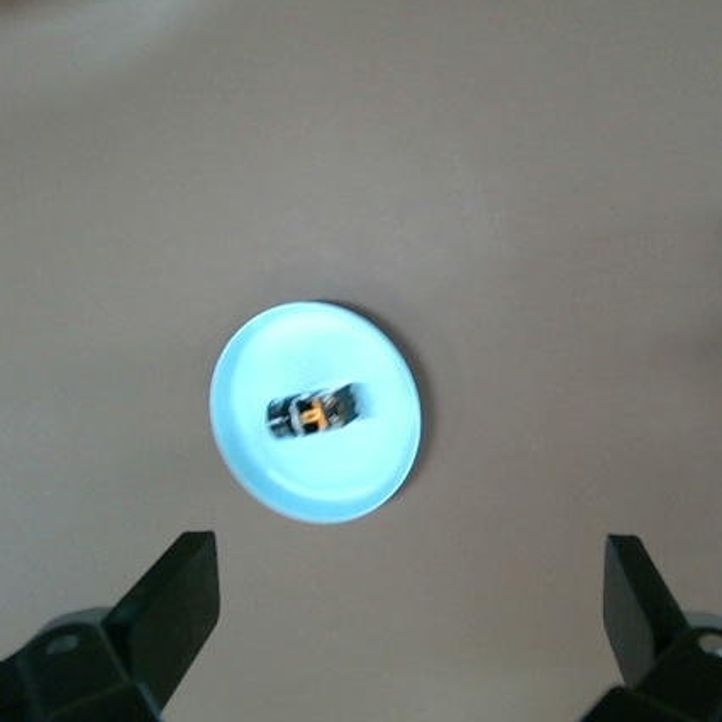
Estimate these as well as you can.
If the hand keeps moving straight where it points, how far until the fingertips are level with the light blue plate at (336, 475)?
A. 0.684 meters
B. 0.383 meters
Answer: B
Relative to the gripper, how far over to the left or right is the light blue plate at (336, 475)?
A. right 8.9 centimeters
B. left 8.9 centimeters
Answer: B
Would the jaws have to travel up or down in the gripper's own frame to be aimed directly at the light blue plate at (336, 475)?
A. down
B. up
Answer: A
